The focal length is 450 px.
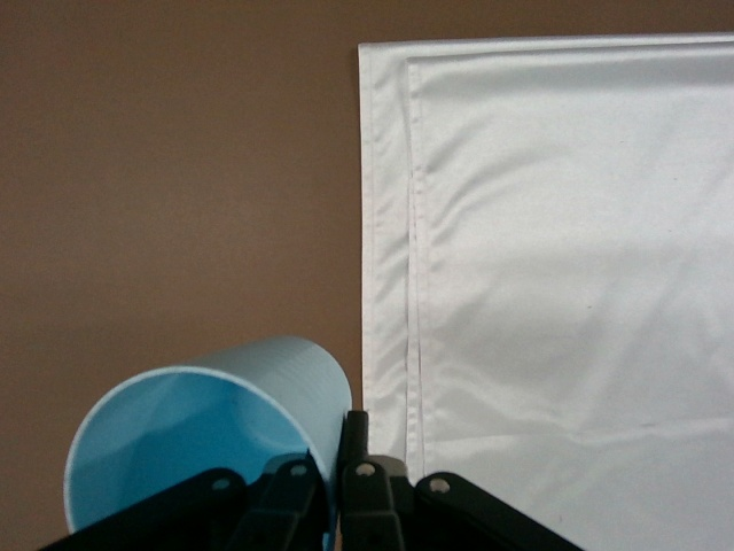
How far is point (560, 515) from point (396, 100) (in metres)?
0.432

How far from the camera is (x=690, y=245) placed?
41.5 centimetres

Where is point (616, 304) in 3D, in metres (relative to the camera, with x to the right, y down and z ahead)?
(0.234, 0.023, 0.420)

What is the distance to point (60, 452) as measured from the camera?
1.438 feet

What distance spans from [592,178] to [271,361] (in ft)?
1.220

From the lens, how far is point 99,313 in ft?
1.399

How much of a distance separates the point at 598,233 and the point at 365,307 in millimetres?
229

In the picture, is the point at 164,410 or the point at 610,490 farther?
the point at 610,490

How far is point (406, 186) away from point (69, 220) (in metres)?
0.321

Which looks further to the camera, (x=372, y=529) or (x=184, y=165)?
(x=184, y=165)

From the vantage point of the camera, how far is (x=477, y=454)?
43.3 cm

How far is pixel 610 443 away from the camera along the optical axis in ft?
1.417

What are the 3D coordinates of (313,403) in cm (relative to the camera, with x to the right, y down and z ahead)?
(-1.8, 3.9, 14.2)

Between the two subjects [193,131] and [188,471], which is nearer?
[188,471]

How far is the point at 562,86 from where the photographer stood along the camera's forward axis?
15.75 inches

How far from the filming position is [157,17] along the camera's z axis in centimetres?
40.2

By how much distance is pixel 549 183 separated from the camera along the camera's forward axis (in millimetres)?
410

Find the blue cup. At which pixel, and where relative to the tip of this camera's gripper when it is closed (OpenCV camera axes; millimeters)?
(208,431), offset (-60, 3, 26)
